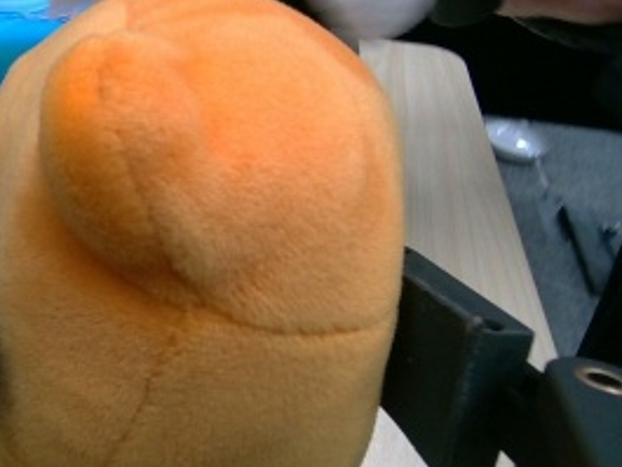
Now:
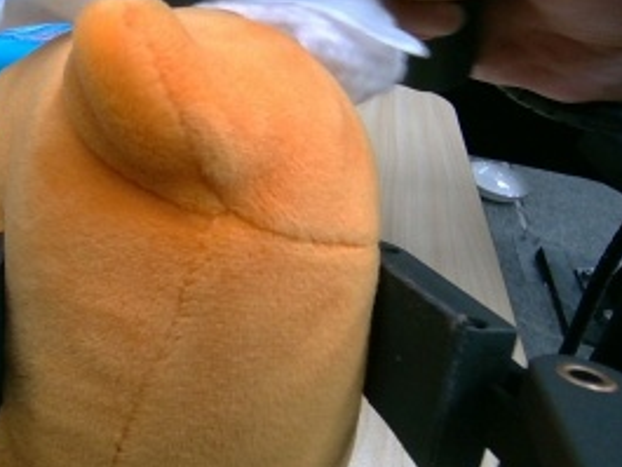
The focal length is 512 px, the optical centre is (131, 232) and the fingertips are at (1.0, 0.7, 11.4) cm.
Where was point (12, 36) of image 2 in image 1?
[22, 16]
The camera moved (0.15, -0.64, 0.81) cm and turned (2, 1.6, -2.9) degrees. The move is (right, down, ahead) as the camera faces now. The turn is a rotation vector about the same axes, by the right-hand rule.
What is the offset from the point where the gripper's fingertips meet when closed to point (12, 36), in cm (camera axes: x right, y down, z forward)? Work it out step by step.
Match in image 1: (22, 16)
Lens distortion: small
Without the rotation = (22, 16) rotated by (-2, -1.6, 2.9) degrees = (19, 30)
Shift in x = 19 - 12 = 7 px, too small to triangulate
Estimated depth: about 25.6 cm
Right of the camera = (x - centre x) * depth / focal length = (12 - 131) * 25.6 / 512 = -6.0 cm
Down from the camera = (y - centre y) * depth / focal length = (36 - 232) * 25.6 / 512 = -9.8 cm
Offset = (right, down, depth) - fingertips = (-6.0, -9.8, 25.6) - (1.0, 0.7, 11.4) = (-7.0, -10.5, 14.2) cm
Would the fingertips close on that exact spot? no
